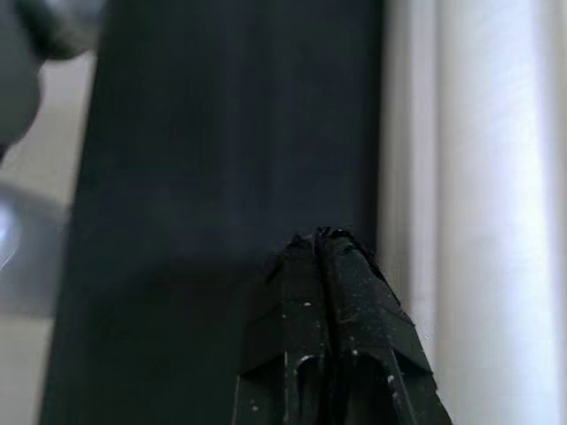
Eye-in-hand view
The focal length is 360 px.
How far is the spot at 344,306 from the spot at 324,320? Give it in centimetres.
Around 0.4 cm.
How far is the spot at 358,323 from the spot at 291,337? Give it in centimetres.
Around 1.1 cm.
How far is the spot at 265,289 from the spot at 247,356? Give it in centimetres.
Around 1.7 cm.
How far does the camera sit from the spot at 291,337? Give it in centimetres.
Its depth is about 6.0 cm.
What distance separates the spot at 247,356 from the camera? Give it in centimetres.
Roughly 6.9 cm.
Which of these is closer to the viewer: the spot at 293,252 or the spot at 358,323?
The spot at 358,323 is closer to the camera.
